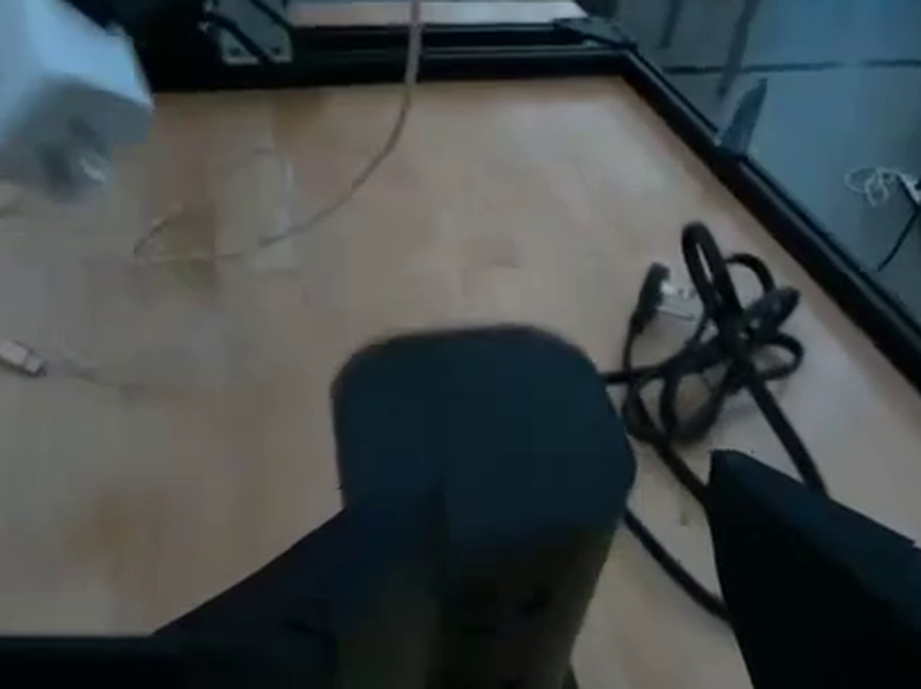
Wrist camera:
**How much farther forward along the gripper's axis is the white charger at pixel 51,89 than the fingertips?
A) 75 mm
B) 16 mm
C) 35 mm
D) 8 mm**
A

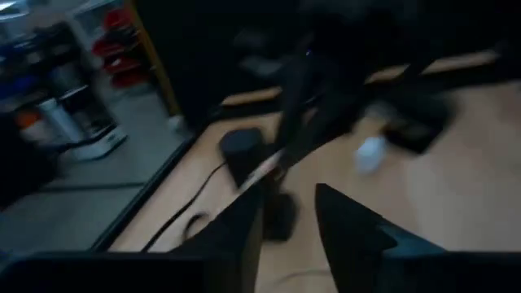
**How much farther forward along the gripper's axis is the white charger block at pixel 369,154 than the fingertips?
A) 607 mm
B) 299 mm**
B

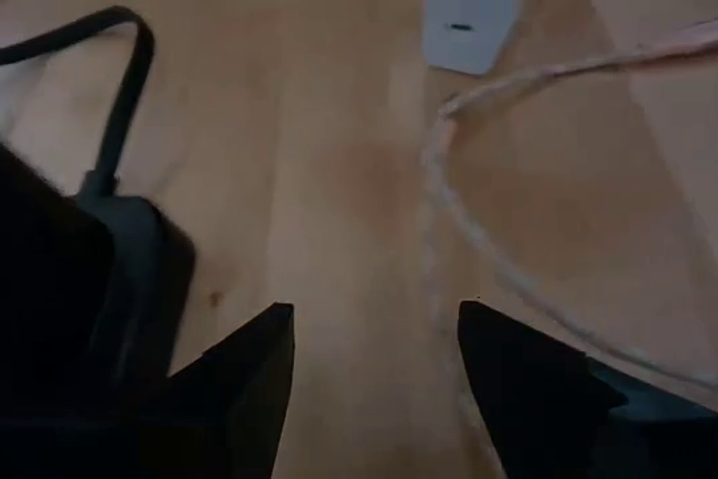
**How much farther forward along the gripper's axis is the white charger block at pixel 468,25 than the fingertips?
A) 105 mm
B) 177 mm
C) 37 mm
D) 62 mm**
A

